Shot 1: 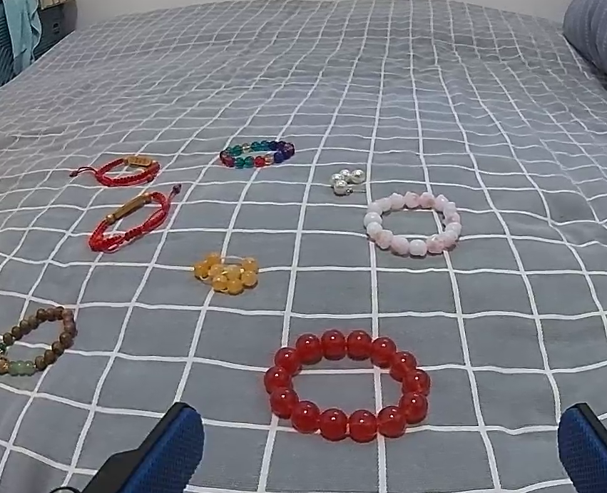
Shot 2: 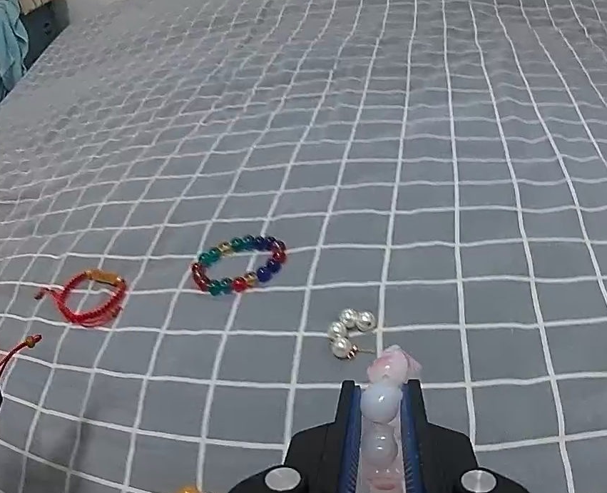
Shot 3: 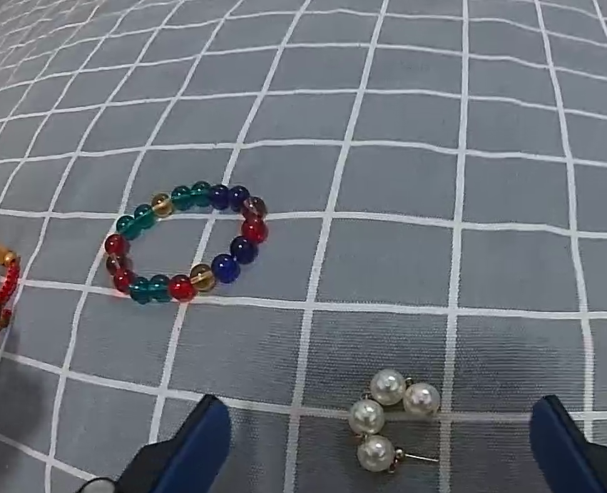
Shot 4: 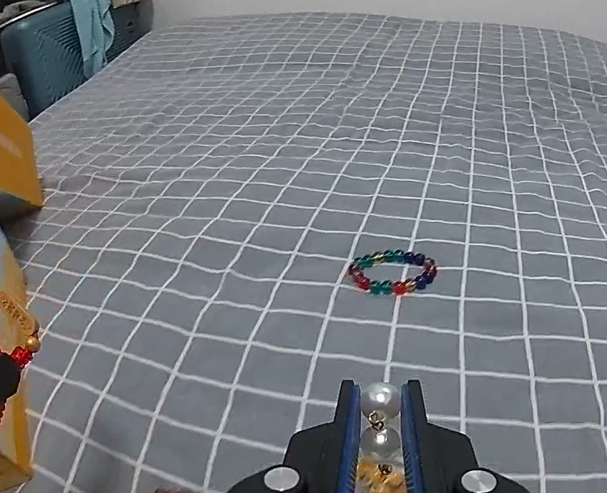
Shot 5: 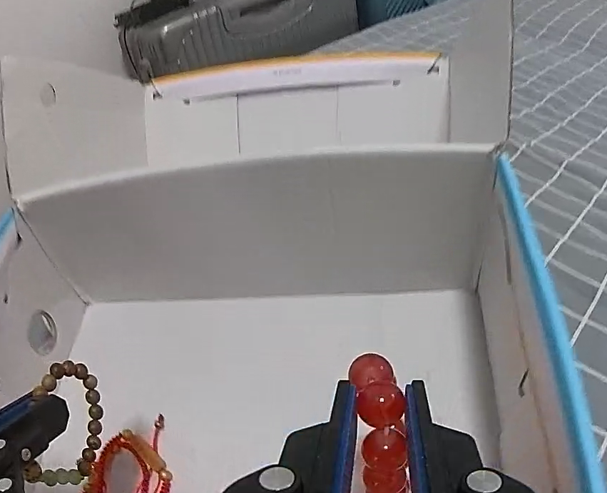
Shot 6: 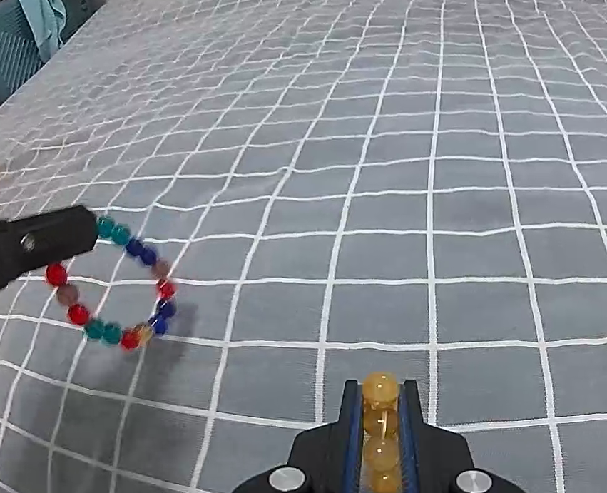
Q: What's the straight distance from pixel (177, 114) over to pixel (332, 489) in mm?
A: I'd say 433 mm.
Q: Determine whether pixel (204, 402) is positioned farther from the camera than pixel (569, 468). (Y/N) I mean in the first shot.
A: Y.
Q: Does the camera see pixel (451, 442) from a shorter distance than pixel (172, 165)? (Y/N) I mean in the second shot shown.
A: Y.
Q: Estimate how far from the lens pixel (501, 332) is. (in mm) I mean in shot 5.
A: Approximately 218 mm.
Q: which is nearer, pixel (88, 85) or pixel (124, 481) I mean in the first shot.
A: pixel (124, 481)
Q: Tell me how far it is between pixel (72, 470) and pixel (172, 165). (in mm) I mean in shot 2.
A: Estimated: 314 mm.
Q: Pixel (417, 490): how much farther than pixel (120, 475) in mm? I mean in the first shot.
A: That's about 78 mm.
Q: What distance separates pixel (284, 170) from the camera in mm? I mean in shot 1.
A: 384 mm or so.
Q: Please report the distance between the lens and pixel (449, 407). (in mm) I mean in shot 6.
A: Depth: 159 mm.
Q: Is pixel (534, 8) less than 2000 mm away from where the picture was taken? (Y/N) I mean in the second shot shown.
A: Y.
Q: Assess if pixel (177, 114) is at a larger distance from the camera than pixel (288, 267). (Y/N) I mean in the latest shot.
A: Y.
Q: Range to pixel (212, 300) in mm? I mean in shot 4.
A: Somewhere near 347 mm.
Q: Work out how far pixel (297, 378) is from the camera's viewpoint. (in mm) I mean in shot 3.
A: 140 mm from the camera.
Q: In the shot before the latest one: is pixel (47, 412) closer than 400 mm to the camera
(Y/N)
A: Y.
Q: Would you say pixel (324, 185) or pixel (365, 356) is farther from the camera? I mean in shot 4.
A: Pixel (324, 185), I'd say.
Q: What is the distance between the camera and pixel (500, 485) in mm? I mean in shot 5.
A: Its depth is about 66 mm.
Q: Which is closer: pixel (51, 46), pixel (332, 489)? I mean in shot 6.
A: Pixel (332, 489) sits closer.
